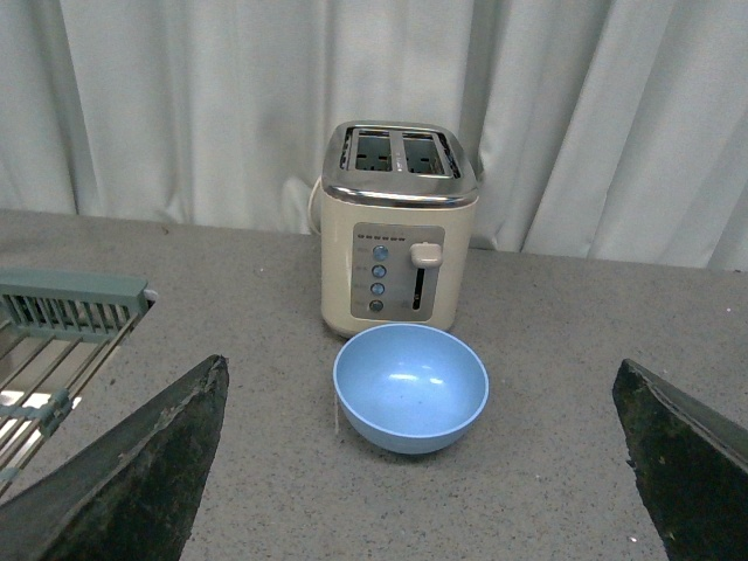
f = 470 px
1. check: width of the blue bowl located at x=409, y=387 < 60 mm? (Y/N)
N
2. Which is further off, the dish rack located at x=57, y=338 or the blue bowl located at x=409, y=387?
dish rack
